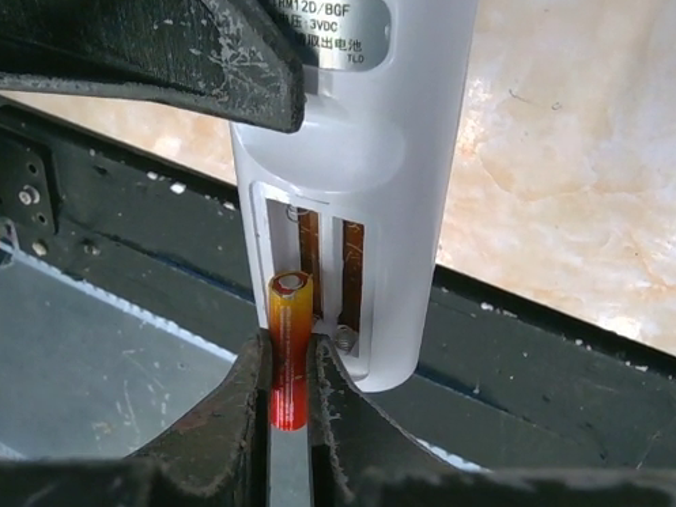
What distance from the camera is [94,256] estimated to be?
0.399 metres

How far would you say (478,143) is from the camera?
0.839ft

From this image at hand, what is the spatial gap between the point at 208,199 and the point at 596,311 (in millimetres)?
210

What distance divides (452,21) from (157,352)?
397mm

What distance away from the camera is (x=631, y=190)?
9.50 inches

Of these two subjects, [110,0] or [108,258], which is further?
[108,258]

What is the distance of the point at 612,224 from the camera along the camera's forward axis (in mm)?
252

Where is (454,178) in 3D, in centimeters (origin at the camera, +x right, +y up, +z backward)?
(5.2, 3.4, -26.9)

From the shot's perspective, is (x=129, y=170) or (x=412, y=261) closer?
(x=412, y=261)

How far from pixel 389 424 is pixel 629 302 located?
0.712ft

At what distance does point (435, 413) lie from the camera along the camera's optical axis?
0.347 meters

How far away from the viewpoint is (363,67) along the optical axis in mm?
87

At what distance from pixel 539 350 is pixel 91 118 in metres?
0.280

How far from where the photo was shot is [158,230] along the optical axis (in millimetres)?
365

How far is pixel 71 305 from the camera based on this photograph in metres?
0.449

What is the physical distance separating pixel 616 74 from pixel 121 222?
11.45 inches

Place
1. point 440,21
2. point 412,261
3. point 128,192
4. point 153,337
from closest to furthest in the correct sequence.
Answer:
point 440,21 → point 412,261 → point 128,192 → point 153,337

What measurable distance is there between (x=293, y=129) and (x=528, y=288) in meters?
0.219

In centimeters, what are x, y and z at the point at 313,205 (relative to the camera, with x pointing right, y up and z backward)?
(-0.5, 0.9, -11.3)

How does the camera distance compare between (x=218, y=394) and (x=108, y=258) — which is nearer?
(x=218, y=394)

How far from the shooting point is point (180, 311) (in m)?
0.393

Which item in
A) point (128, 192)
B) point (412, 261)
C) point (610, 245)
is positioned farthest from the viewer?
point (128, 192)

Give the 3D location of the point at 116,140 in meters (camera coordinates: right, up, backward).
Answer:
(-0.134, 0.068, -0.348)
